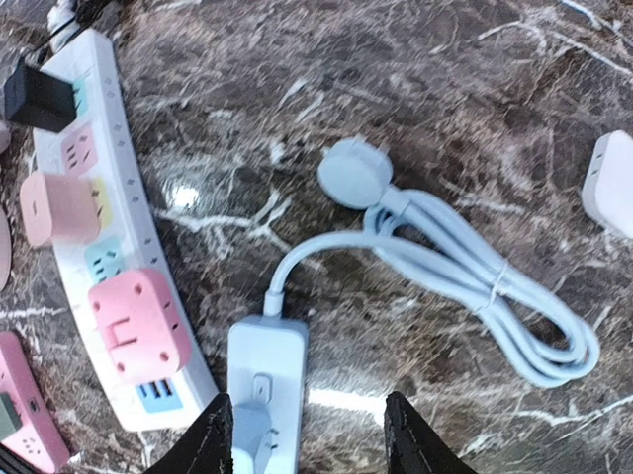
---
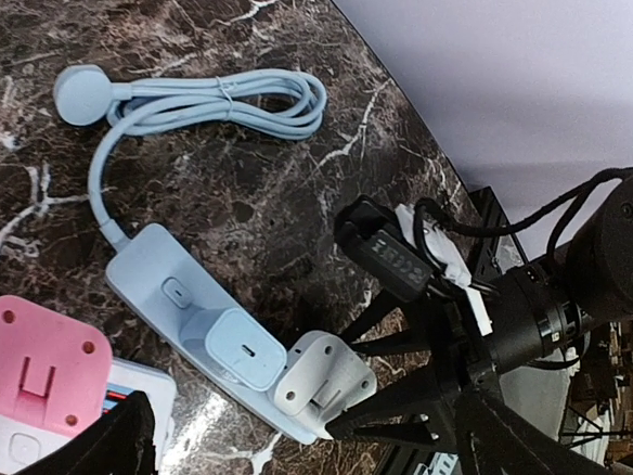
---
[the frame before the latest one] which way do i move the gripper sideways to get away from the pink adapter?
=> right
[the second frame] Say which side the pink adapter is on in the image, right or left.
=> left
